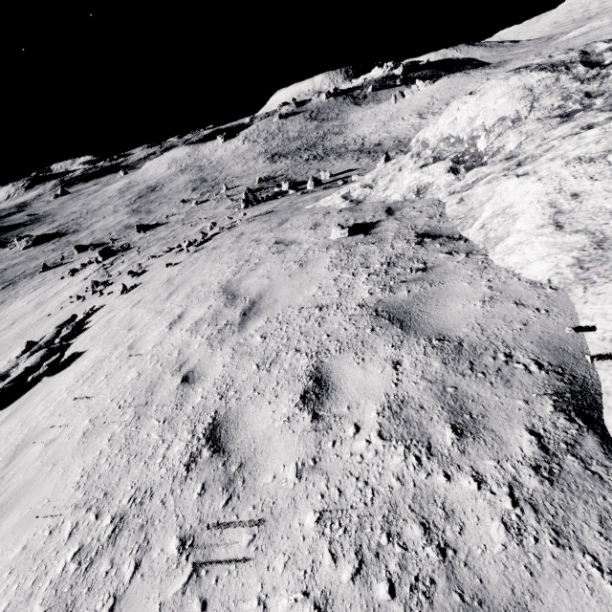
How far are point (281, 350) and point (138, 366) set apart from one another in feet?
9.24

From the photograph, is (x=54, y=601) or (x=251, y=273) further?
(x=251, y=273)

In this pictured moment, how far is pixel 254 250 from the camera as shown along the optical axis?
324 inches

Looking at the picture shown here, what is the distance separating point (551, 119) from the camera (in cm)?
564

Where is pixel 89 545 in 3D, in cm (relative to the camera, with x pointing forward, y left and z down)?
(249, 176, 195)

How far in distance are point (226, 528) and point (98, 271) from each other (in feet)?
106

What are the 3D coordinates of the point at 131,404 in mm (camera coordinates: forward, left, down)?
(4086, 2330, 1309)

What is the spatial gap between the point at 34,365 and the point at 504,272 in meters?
11.5

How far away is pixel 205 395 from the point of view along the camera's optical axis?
3.55 m

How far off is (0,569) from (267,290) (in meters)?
4.24

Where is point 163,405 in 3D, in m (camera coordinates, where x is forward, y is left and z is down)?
(3.72, 1.73, 1.22)

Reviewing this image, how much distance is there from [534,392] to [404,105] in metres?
84.3

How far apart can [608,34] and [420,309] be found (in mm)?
77139

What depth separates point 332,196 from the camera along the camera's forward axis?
34.5 feet

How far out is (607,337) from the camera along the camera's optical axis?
2.13 m

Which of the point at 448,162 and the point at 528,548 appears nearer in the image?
the point at 528,548

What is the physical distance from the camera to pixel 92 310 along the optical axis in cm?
1328

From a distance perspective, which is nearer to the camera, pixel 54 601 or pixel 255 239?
pixel 54 601

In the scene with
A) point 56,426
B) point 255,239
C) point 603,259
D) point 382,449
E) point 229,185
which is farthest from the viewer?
point 229,185

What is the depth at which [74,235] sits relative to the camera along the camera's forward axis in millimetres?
65062

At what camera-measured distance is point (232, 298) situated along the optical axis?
5.74 m

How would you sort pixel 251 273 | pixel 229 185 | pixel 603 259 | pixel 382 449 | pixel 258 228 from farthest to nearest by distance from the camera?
pixel 229 185 > pixel 258 228 > pixel 251 273 > pixel 603 259 > pixel 382 449

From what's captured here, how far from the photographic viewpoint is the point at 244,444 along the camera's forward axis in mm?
2695
